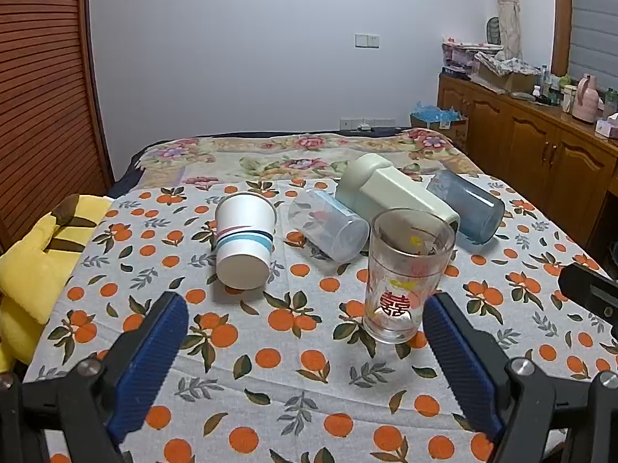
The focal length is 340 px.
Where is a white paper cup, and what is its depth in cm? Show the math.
Position in the image: (246, 217)
Opposite edges: (245, 192), (245, 289)
Span in pixels = 289 - 192 = 97 px
Real span ≈ 10.2 cm
Depth = focal length * real span / span in pixels = 340 * 10.2 / 97 = 35.8 cm
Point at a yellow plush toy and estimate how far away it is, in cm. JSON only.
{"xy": [31, 275], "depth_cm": 40.1}
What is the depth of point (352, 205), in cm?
39.4
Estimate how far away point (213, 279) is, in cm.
34.0
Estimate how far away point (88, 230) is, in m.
0.562
